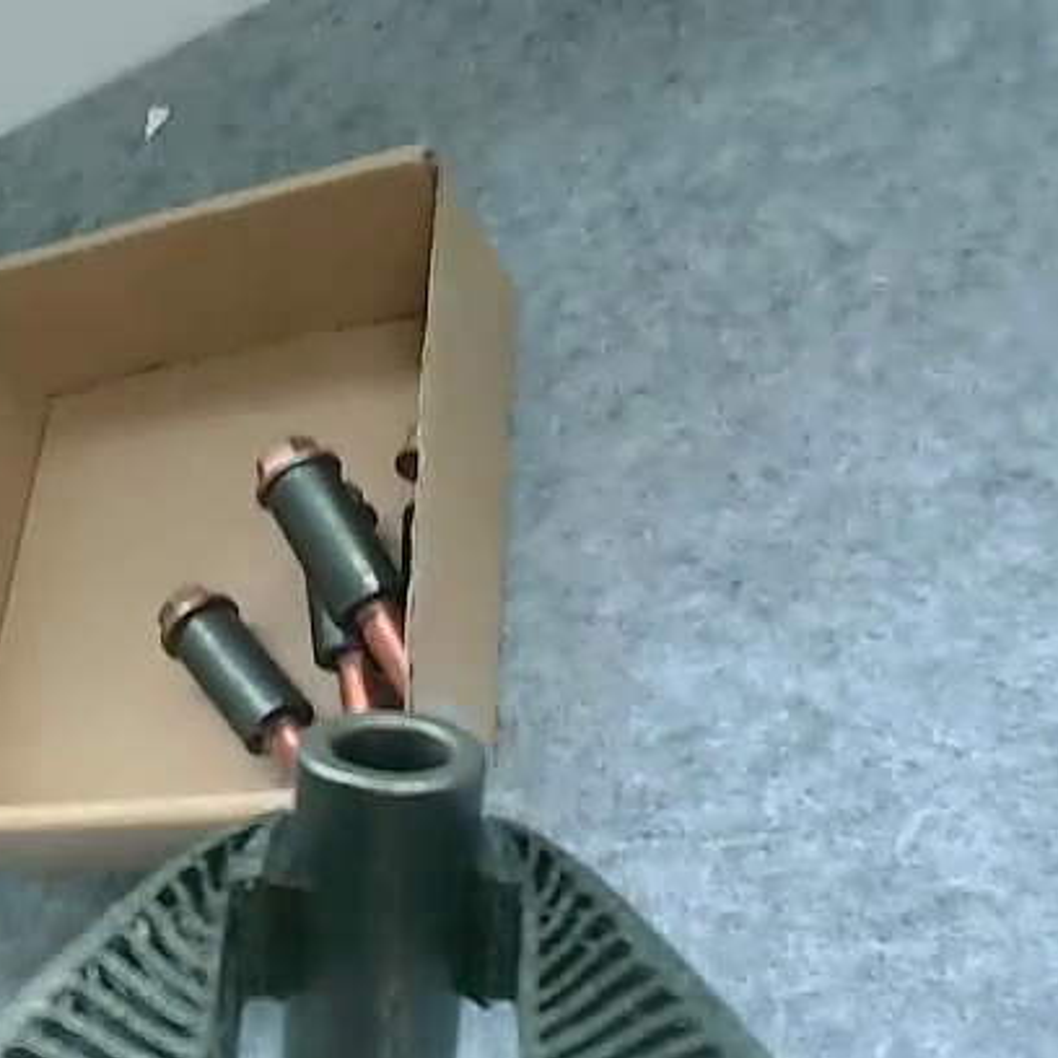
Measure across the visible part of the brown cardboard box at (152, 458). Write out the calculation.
Physical size ≈ 15.3 cm
Opposite edges: (138, 863), (162, 215)
Apparent size = √((162 - 138)² + (863 - 215)²) = 648 px
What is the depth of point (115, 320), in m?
0.318
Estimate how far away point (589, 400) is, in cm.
27.6
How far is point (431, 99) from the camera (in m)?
0.337
